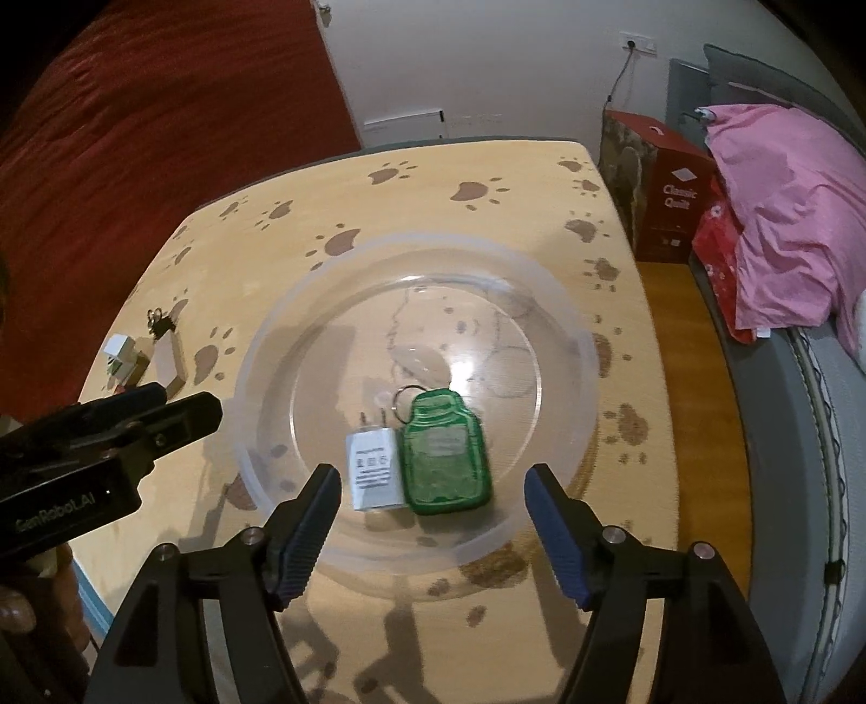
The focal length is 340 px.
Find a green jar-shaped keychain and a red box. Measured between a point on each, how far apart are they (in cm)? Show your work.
Green jar-shaped keychain: at (446, 473), depth ≈ 16.0 cm
Red box: at (656, 174), depth ≈ 78.7 cm
Offset across the image ≈ 106.3 cm
Depth offset = 78.7 - 16.0 = 62.7 cm
Straight-line distance = √(offset across the image² + depth offset²) = √(106.3² + 62.7²) = 123.4 cm
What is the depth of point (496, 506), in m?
0.17
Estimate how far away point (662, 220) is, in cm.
93.4
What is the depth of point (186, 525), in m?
0.19
